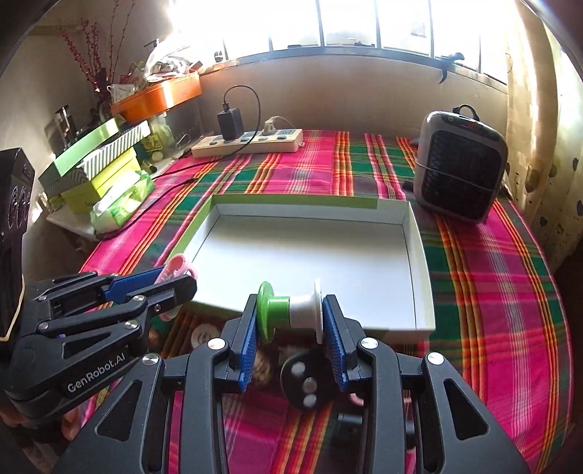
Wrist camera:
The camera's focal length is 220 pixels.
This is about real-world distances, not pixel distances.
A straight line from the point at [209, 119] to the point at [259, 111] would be 173 millimetres long.
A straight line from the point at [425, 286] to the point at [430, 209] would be 145 millimetres long.
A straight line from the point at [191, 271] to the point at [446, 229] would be 282 millimetres long.
